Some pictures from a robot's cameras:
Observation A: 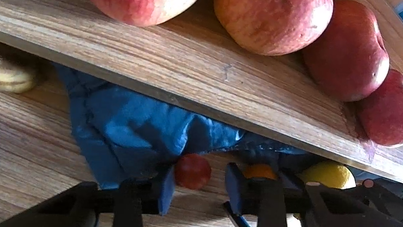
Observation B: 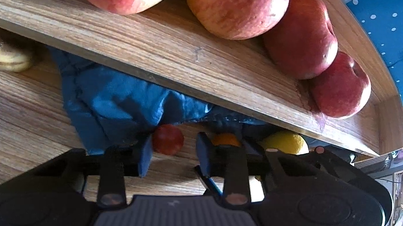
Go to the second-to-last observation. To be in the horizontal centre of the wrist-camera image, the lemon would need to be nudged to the left.
